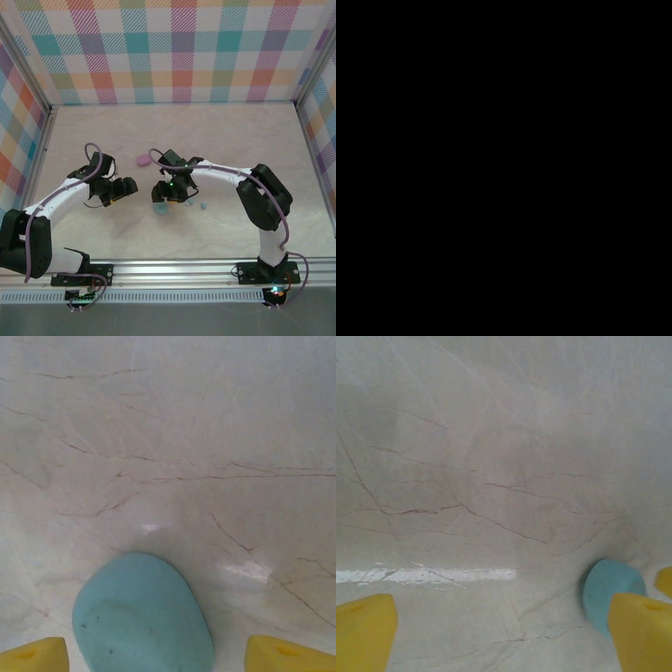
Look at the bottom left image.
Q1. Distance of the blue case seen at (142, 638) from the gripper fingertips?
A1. approximately 0.006 m

